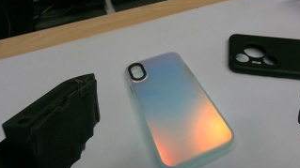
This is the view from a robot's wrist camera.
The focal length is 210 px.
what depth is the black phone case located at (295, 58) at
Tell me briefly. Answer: The depth is 0.264 m.
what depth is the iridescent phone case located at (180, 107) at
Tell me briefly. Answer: The depth is 0.219 m.
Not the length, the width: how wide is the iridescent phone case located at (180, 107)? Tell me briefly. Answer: I'd estimate 0.076 m.
